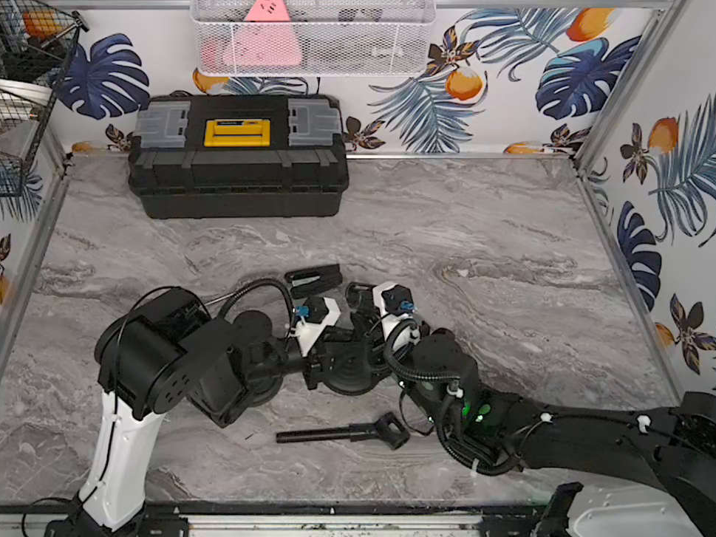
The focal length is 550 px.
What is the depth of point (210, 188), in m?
1.03
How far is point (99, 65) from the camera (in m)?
1.08
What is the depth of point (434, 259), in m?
1.07
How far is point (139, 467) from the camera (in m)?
0.63
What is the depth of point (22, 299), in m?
1.03
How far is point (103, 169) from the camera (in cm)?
122.2
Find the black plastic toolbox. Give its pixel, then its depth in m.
(196, 156), 0.995 m
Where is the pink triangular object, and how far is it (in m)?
(267, 35), 0.938 m
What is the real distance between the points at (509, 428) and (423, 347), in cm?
12.4
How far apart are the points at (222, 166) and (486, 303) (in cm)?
54.2
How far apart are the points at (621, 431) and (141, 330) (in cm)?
47.0
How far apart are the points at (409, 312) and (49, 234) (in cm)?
77.3
